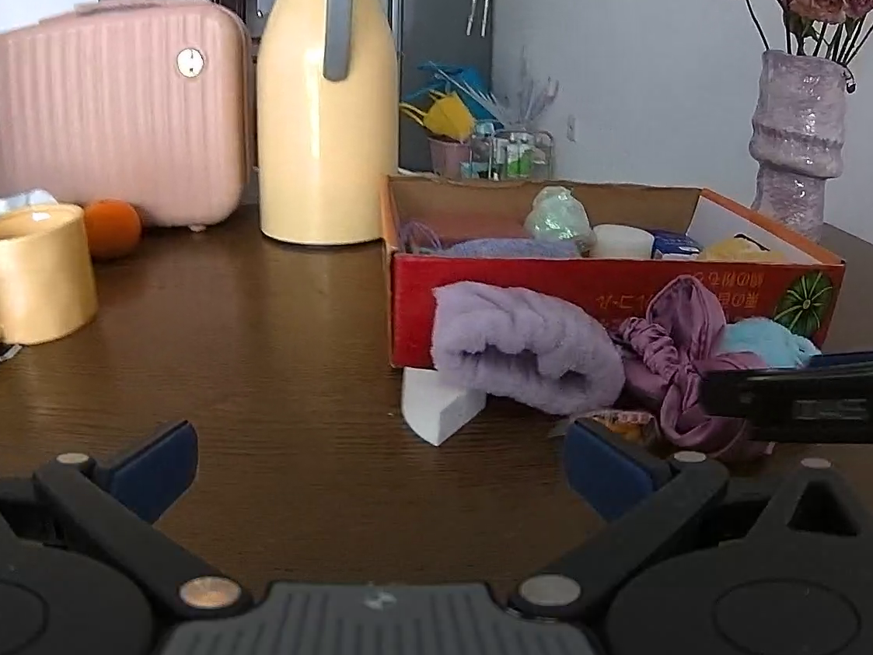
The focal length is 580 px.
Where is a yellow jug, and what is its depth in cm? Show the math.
Position in the image: (329, 101)
Endpoints: (255, 82), (398, 79)
Size in pixels = sqrt((398 - 255)**2 + (82 - 79)**2) = 143 px
Physical size ~ 13.4 cm
Distance = focal length * physical size / size in pixels = 580 * 13.4 / 143 = 54.3 cm
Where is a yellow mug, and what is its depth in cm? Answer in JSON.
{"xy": [26, 276], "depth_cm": 33.2}
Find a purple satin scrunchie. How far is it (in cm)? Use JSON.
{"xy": [682, 367], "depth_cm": 25.8}
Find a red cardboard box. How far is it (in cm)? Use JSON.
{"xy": [415, 311], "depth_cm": 31.7}
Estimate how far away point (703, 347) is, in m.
0.264
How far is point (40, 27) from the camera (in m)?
0.479
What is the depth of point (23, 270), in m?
0.330
